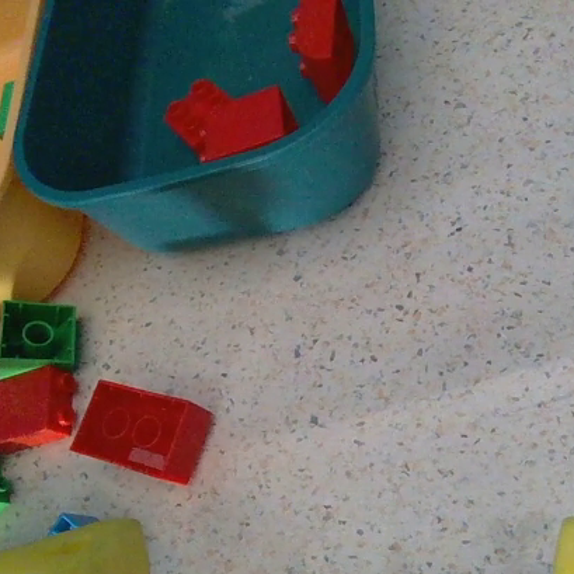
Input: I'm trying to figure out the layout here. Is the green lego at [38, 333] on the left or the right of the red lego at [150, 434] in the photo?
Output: left
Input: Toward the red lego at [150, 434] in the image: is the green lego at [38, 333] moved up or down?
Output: down
